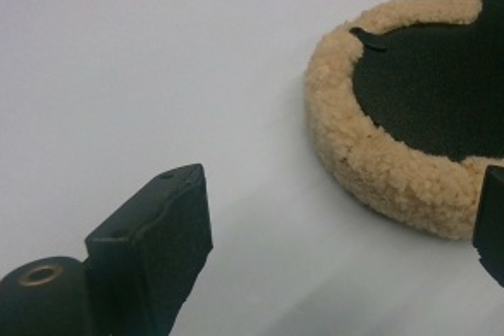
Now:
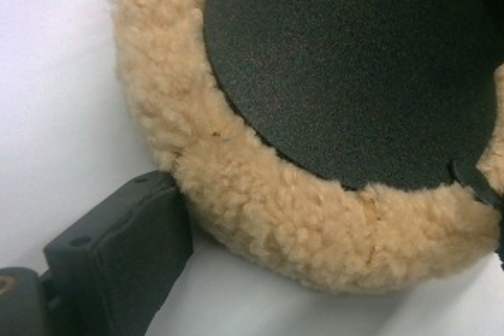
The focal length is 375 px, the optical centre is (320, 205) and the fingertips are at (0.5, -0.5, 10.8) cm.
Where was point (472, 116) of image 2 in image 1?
out of view
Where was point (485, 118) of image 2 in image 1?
out of view
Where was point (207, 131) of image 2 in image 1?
[364, 135]
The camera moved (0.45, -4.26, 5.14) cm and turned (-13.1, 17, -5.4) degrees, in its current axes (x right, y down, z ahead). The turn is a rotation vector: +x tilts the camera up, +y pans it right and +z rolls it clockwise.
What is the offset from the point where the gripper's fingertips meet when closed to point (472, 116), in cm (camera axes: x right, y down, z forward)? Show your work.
Same point in image 1: out of view, so can't triangulate
Depth by eye ≈ 11.3 cm
Right of the camera = (x - centre x) × depth / focal length = (472 - 320) × 11.3 / 375 = 4.6 cm
Down from the camera = (y - centre y) × depth / focal length = (116 - 205) × 11.3 / 375 = -2.7 cm
Offset = (right, down, depth) - fingertips = (4.6, -2.7, 11.3) - (0.5, -0.5, 10.8) = (4.1, -2.2, 0.5) cm
Would the fingertips close on that exact spot? no
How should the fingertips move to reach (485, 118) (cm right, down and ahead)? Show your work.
Same point in image 1: out of view, so can't triangulate
Depth by eye ≈ 11.4 cm
Right of the camera = (x - centre x) × depth / focal length = (485 - 320) × 11.4 / 375 = 5.0 cm
Down from the camera = (y - centre y) × depth / focal length = (118 - 205) × 11.4 / 375 = -2.6 cm
Offset = (right, down, depth) - fingertips = (5.0, -2.6, 11.4) - (0.5, -0.5, 10.8) = (4.5, -2.1, 0.6) cm
Would the fingertips close on that exact spot? no
